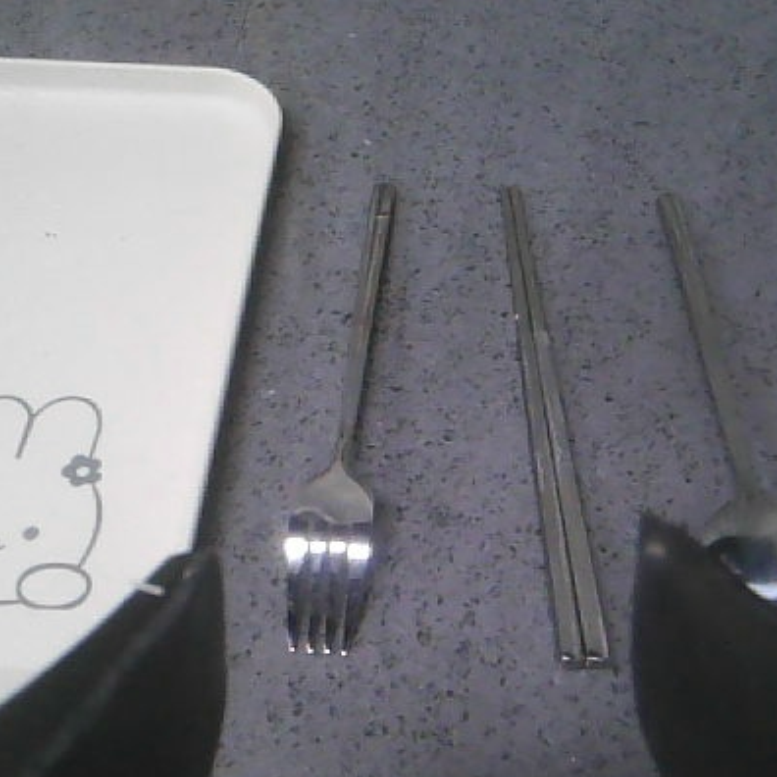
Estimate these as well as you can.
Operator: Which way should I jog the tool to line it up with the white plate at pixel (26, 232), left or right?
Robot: For the white plate at pixel (26, 232), it's left.
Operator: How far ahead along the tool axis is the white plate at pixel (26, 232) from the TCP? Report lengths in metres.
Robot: About 0.256 metres.
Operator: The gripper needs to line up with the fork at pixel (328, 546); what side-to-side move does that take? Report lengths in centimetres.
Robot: My estimate is 3.0 centimetres left.
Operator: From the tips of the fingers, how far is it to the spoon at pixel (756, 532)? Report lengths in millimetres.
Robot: Distance is 199 millimetres.
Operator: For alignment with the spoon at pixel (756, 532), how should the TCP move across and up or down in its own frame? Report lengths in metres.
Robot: It's 0.097 metres right and 0.081 metres down in the gripper's frame.
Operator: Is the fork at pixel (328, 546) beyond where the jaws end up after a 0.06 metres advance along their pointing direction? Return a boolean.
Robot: true
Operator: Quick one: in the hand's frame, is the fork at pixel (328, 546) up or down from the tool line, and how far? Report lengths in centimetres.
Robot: For the arm to point straight at the fork at pixel (328, 546), its up/down shift in the gripper frame is 8.2 centimetres down.
